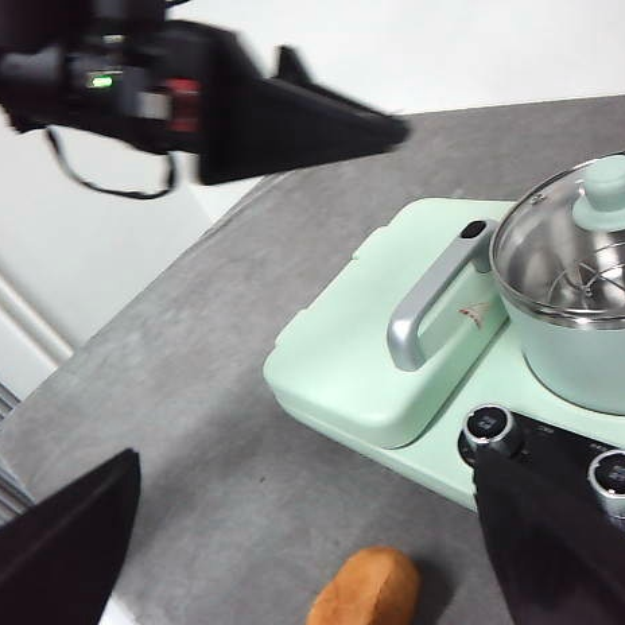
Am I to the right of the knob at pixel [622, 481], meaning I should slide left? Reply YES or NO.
NO.
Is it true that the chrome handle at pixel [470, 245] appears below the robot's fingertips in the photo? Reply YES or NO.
NO.
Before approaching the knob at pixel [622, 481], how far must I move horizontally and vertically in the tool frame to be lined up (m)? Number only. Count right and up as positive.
(0.173, -0.131)
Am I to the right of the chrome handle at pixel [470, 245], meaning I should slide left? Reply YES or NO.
NO.
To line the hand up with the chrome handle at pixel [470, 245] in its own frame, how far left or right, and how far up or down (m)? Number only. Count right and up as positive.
(0.123, -0.040)
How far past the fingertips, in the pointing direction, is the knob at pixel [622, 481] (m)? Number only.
0.176
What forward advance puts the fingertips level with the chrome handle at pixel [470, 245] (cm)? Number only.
34.1
